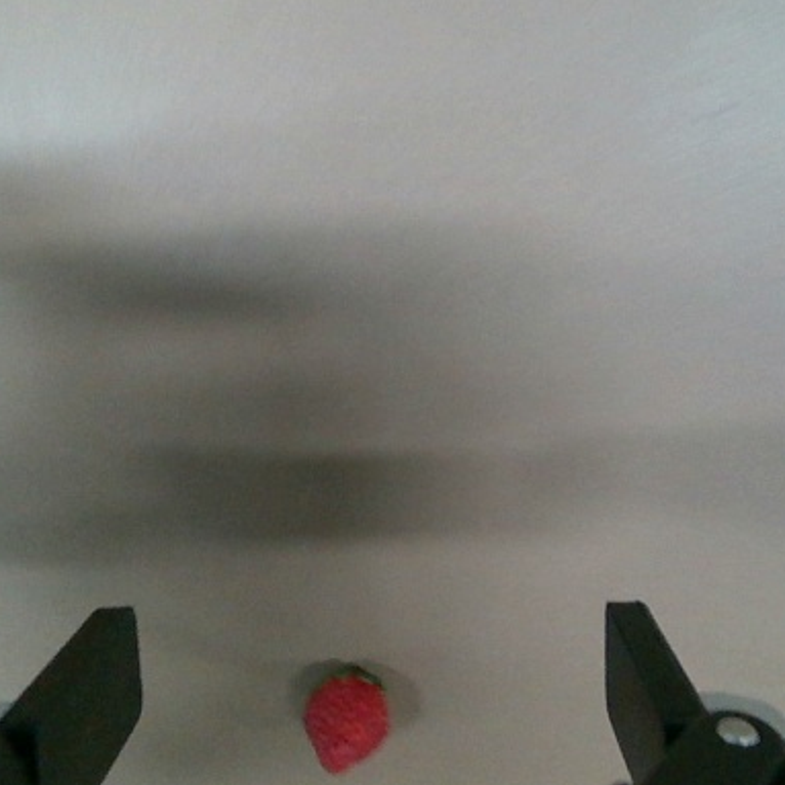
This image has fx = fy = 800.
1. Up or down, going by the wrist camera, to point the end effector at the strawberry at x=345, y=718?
down
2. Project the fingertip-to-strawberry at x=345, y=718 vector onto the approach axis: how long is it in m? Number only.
0.122
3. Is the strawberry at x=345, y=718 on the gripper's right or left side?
left
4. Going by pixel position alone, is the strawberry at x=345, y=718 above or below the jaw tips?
below
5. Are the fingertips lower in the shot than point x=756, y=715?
no
